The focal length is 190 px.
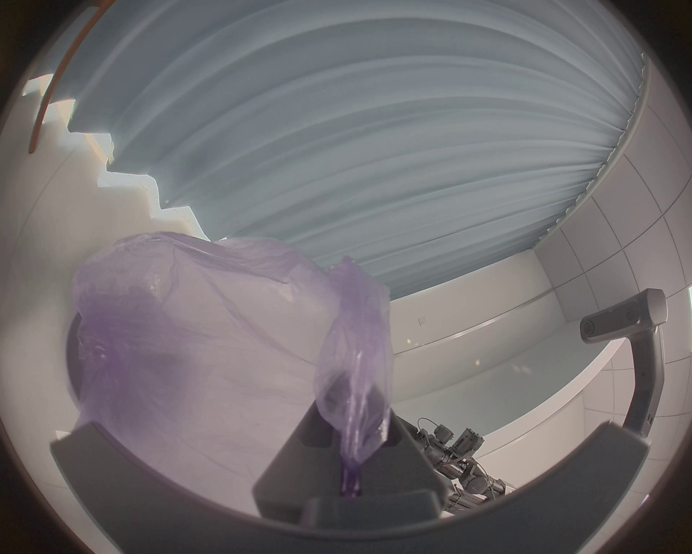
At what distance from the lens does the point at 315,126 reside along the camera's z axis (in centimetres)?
38.2

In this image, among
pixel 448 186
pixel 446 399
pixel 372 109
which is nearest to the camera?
pixel 372 109

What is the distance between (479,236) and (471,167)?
70.8 centimetres

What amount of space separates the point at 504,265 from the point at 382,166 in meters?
2.128

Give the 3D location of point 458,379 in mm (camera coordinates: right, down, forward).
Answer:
(1229, 1102, 1698)

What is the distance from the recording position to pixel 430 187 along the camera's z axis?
66.5cm

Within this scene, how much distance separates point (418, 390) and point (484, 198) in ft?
6.331

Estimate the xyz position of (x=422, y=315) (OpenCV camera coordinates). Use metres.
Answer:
(0.837, 0.404, 1.925)

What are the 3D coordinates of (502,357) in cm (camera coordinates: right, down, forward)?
(173.7, 87.1, 159.8)

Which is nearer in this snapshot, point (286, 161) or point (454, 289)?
point (286, 161)

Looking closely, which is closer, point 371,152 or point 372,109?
point 372,109

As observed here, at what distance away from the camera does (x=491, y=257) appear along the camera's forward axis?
62.42 inches

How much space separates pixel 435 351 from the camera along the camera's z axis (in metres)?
1.821

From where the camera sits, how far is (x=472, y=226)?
1.021 meters

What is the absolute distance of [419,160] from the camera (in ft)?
1.814

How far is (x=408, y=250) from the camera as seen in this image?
1102 mm

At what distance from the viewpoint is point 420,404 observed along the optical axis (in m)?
1.749

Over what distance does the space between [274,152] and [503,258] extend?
2.420 meters

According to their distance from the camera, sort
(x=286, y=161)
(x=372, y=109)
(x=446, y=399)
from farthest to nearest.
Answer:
(x=446, y=399), (x=286, y=161), (x=372, y=109)

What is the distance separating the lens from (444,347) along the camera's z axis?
1.802 metres

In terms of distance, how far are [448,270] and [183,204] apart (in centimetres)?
189.6

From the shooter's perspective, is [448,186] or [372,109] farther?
[448,186]

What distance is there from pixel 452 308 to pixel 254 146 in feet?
7.009
